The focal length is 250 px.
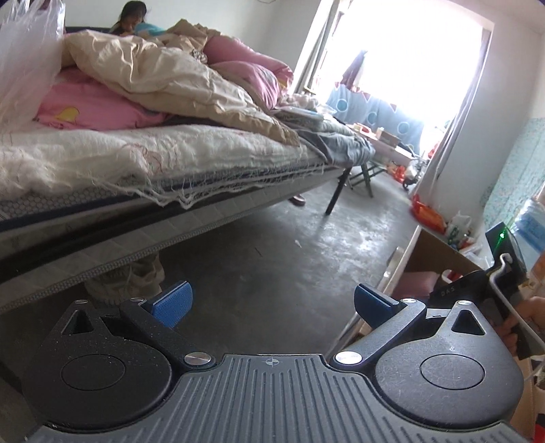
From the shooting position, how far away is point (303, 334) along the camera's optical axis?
793 mm

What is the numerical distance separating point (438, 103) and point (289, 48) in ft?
7.13

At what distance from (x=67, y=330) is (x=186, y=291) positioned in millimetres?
69

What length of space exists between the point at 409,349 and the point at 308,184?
1065 millimetres

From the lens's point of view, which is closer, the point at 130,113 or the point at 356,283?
the point at 130,113

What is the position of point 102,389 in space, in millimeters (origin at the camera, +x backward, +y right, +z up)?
(-41, -41, -39)

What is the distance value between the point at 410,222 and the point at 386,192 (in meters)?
0.56

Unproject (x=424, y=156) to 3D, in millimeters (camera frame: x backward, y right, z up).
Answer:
(-3107, 2141, 978)

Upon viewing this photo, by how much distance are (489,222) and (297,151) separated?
1989 millimetres

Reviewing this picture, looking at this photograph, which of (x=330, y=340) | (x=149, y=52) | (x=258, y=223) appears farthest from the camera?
(x=258, y=223)

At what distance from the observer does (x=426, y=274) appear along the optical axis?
1.441 ft

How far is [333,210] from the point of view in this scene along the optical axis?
5.509 ft

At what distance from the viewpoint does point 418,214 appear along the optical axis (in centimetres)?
212.6

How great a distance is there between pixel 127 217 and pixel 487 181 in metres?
2.76

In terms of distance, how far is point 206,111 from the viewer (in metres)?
0.47

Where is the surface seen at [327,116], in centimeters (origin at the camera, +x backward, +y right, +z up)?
(-110.8, 24.9, 51.2)

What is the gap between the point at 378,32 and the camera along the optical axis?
8.724ft

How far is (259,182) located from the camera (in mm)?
577

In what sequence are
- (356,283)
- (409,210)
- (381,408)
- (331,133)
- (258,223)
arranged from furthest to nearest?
(409,210) → (258,223) → (356,283) → (331,133) → (381,408)

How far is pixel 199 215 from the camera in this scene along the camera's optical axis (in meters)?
0.61

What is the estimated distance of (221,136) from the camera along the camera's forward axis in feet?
1.45

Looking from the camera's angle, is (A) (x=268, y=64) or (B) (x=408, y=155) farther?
(B) (x=408, y=155)

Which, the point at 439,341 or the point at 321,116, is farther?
the point at 321,116
